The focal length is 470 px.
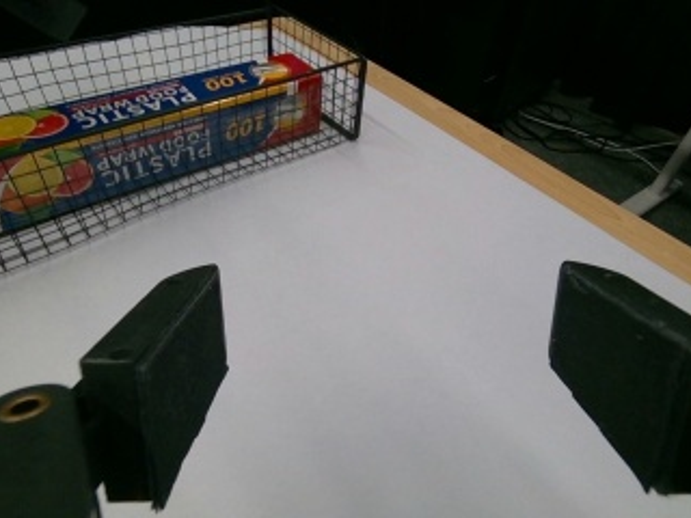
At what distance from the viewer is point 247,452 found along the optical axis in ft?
0.763

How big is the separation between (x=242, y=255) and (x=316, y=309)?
0.068m

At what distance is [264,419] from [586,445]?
0.565 ft

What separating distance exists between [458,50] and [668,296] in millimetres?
1406

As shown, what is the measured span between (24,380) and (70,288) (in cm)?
6.4

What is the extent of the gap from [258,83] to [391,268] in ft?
0.632

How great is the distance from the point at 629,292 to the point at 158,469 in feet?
0.270

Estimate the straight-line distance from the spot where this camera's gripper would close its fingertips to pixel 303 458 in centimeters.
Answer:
15.5

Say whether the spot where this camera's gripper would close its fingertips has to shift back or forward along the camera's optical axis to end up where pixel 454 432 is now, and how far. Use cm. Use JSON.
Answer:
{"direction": "forward", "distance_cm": 13.6}

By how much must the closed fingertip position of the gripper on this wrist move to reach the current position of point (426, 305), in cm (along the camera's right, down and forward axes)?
(4.3, 2.4, 19.5)

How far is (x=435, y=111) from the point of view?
20.23 inches

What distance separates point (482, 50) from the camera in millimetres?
1495

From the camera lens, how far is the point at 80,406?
6.4cm

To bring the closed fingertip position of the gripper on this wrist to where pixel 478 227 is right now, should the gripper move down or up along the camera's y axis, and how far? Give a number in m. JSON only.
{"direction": "up", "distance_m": 0.031}

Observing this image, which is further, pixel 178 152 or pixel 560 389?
pixel 178 152

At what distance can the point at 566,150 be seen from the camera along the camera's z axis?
5.708ft

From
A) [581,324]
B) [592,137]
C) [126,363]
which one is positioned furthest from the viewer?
[592,137]

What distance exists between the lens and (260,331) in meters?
0.283

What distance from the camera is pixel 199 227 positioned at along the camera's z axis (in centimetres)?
34.0

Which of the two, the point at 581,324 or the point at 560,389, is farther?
the point at 560,389

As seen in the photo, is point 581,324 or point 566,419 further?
point 566,419

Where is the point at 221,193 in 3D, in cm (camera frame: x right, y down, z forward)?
(-9.7, -5.2, 36.8)

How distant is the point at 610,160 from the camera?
5.618 feet

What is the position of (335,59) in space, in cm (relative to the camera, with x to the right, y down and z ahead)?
(-1.2, -25.4, 59.5)

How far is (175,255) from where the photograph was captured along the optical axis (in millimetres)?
319

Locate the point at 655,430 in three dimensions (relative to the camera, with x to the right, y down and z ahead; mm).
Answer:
(47, 26, 70)

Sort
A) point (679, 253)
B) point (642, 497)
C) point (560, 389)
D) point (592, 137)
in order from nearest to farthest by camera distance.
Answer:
point (642, 497) → point (560, 389) → point (679, 253) → point (592, 137)
